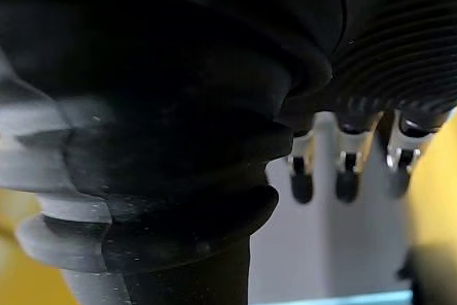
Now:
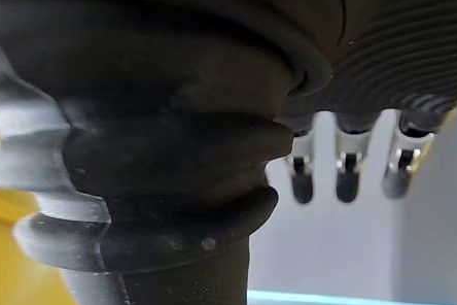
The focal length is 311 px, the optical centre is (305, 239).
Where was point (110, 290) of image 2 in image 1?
on the gripper
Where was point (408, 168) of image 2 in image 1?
on the gripper
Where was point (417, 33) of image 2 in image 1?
on the gripper
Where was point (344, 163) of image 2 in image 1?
on the gripper
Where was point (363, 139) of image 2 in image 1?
on the gripper
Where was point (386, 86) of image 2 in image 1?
on the gripper
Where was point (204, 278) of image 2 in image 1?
on the gripper
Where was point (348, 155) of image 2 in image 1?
on the gripper
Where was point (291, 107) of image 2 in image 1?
on the gripper
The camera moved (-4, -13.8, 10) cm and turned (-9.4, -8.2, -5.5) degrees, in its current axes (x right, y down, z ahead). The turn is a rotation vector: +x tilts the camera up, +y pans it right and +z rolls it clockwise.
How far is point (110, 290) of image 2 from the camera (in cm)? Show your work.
Match in image 1: it moves with the camera, so can't triangulate
Estimated depth ≈ 6.3 cm
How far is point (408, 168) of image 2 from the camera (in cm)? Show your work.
Match in image 1: it moves with the camera, so can't triangulate
Estimated depth ≈ 17.1 cm
